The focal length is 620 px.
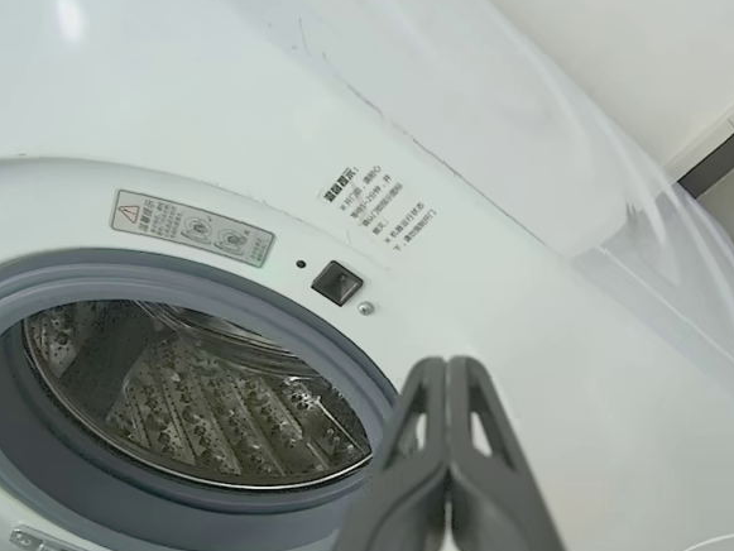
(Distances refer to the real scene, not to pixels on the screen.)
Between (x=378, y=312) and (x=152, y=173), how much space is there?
0.450ft

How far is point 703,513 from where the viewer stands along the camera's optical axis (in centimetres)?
40.5

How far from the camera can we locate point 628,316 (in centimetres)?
32.1

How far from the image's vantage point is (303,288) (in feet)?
1.183

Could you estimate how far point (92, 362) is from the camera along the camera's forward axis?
659 mm

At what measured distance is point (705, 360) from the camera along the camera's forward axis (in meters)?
0.352

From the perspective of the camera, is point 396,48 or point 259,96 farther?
point 396,48

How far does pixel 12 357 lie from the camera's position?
49.8cm

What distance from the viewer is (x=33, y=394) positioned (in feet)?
1.761

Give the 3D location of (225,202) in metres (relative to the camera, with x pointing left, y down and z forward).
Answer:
(0.071, -0.037, 0.332)

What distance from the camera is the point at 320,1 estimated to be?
0.320 metres

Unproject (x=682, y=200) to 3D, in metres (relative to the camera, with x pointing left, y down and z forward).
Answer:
(-0.396, -0.097, 0.748)

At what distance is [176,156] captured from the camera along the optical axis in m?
0.298

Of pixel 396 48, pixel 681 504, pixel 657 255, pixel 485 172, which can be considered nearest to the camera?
pixel 485 172

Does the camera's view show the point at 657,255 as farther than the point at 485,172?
Yes

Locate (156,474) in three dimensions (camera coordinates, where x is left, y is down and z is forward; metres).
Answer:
(0.206, 0.195, 0.616)

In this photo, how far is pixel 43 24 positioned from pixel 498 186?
20.7 centimetres

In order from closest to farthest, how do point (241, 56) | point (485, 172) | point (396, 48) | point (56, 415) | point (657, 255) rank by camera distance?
1. point (241, 56)
2. point (485, 172)
3. point (396, 48)
4. point (657, 255)
5. point (56, 415)

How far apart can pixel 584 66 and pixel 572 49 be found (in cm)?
2.7

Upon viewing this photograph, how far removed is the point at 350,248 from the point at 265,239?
0.046 metres

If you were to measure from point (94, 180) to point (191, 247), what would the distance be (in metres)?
0.056

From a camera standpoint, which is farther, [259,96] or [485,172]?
[485,172]

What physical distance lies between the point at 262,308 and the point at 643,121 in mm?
703
